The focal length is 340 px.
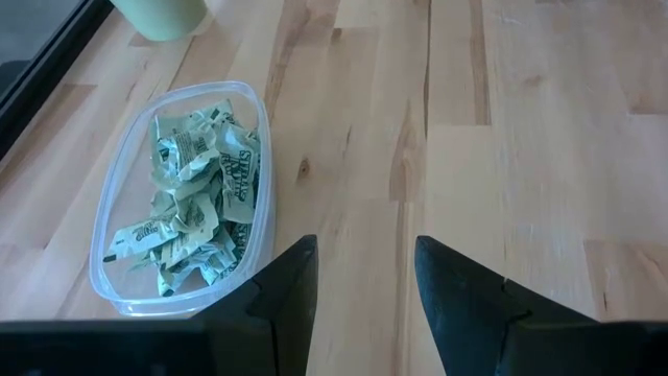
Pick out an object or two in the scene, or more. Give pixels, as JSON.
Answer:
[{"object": "clear bin", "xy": [184, 198]}]

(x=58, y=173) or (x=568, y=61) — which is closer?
(x=568, y=61)

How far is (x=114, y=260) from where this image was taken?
7.05 inches

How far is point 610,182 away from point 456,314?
0.620 feet

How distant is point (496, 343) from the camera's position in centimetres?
6.2

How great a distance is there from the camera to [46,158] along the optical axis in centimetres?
28.5

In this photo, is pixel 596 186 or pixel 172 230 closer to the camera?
pixel 172 230

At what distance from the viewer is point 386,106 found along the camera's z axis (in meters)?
0.257

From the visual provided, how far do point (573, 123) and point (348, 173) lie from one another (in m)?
0.156

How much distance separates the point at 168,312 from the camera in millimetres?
162

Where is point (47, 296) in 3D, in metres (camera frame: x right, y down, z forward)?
(-0.192, 0.070, 0.222)

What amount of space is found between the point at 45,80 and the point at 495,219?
1.367 ft

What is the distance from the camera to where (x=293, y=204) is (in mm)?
228

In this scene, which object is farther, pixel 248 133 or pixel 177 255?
pixel 248 133

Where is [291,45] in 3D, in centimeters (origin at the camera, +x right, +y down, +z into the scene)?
(-4.1, -13.3, 30.8)

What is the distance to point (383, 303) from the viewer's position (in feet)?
0.620

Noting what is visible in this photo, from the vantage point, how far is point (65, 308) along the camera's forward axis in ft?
0.710

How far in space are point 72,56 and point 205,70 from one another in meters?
0.158
